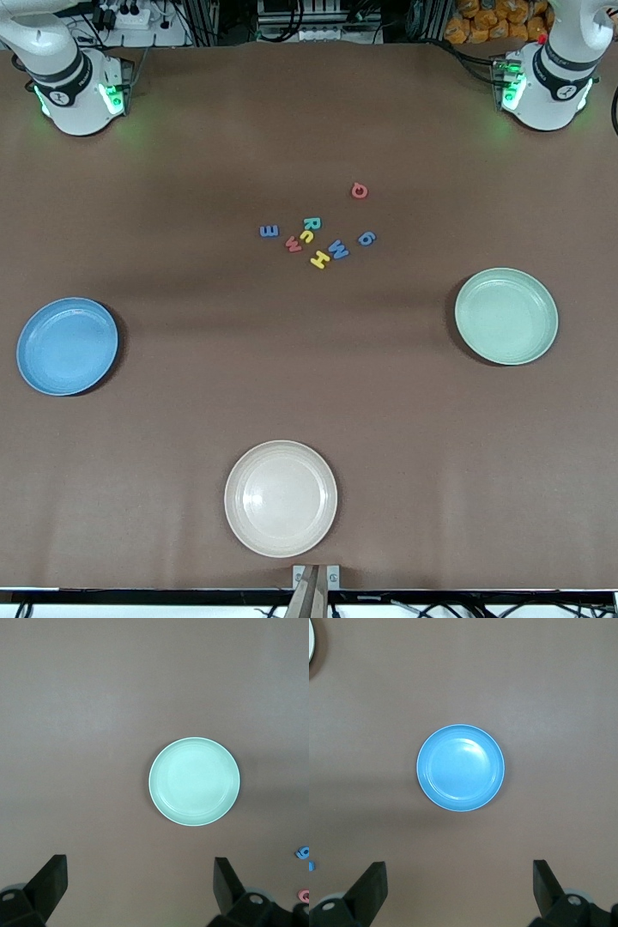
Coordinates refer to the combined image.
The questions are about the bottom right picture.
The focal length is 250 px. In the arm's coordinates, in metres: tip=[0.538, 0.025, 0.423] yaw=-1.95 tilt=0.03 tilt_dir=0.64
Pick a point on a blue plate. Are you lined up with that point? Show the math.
Blue plate: at (460, 767)
Spot straight below the gripper: (476, 781)
Error right in the image: about -0.035 m
Error up in the image: about 0.032 m
Image right, in the arm's axes = (cos(yaw), sin(yaw)) = (cos(-1.95), sin(-1.95)) = (-0.370, -0.929)
Image up, in the arm's axes = (-sin(yaw), cos(yaw)) = (0.929, -0.370)
Move = error right * image right + error up * image up = -0.035 * (-0.370, -0.929) + 0.032 * (0.929, -0.370) = (0.043, 0.021) m
New position = tip + move = (0.538, 0.025) + (0.043, 0.021) = (0.581, 0.046) m
Length of the move = sqrt(0.043^2 + 0.021^2) = 0.048 m
Lined up (within 0.02 m)? 0.048 >= 0.02, so no
